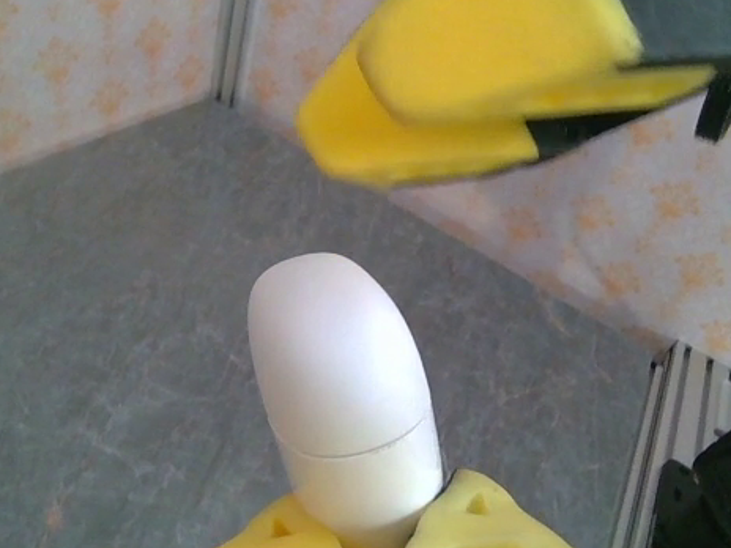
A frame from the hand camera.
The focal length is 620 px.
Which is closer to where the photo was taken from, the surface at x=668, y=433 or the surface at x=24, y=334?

surface at x=24, y=334

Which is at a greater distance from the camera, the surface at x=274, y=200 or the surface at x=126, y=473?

surface at x=274, y=200

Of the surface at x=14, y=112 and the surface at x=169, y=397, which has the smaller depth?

surface at x=169, y=397

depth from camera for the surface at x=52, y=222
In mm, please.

632

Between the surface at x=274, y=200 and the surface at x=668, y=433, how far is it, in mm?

521

